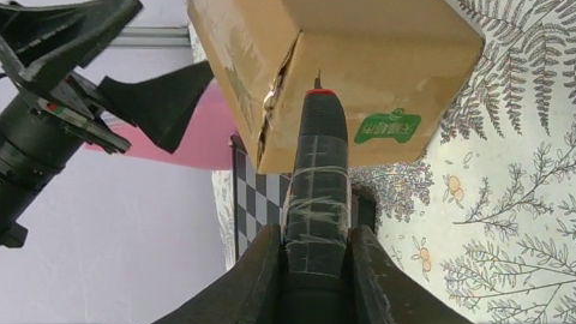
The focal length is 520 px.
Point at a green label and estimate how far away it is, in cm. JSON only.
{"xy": [395, 124], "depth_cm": 31.4}
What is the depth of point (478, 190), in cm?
30.8
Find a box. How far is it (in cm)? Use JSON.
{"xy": [313, 9], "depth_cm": 25.8}
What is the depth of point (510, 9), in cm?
27.4
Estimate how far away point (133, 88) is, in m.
0.43
